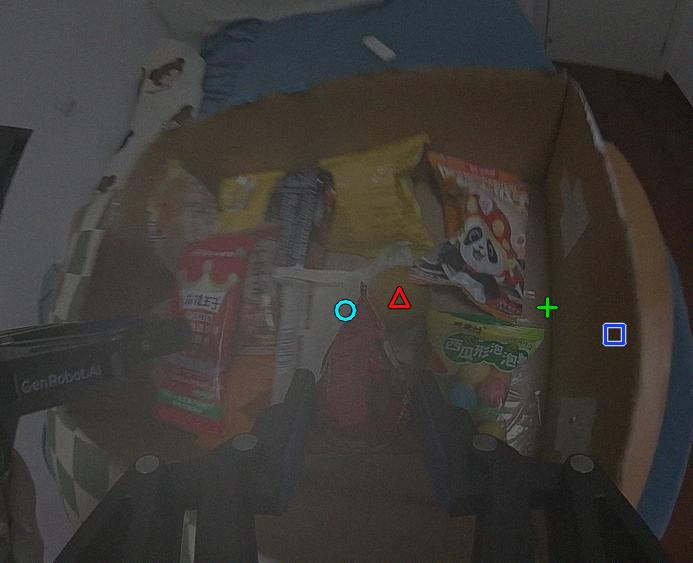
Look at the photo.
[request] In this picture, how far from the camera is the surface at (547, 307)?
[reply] The z-distance from the camera to the surface at (547, 307) is 19 cm.
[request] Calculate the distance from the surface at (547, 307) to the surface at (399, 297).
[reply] The Euclidean distance from the surface at (547, 307) to the surface at (399, 297) measures 10 cm.
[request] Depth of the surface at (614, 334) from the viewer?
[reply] The camera sees the surface at (614, 334) at a depth of 10 cm.
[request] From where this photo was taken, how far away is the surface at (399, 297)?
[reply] The picture puts the surface at (399, 297) at a depth of 19 cm.
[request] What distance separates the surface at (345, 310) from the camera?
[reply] The surface at (345, 310) sits 19 cm from the camera.
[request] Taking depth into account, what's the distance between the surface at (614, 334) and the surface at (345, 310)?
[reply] The 3D distance between the surface at (614, 334) and the surface at (345, 310) comes to 14 cm.
